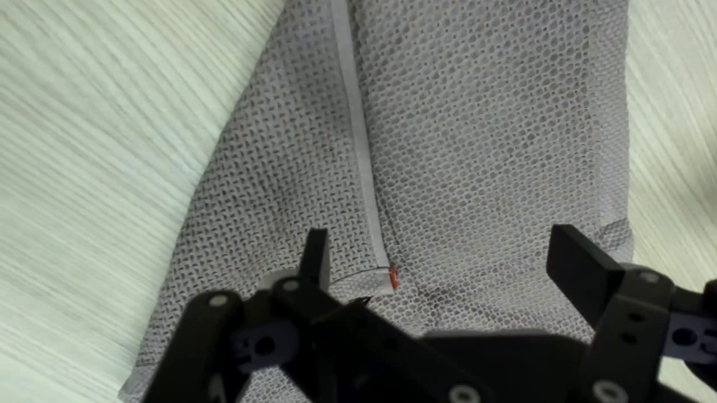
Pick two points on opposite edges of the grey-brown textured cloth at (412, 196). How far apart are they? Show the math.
Real size: about 25.8 cm
Edge pixels: (191, 201), (626, 192)
Apparent size = sqrt((626 - 191)^2 + (201 - 192)^2) = 435 px
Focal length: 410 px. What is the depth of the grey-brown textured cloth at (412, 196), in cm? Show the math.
Depth = focal length * real size / apparent size = 410 * 25.8 / 435 = 24.3 cm
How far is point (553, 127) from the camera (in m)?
0.231
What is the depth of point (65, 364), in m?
0.268
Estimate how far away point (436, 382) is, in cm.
7.1
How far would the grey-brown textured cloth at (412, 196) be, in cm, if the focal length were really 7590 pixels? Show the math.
Depth = focal length * real size / apparent size = 7590 * 25.8 / 435 = 450.2 cm
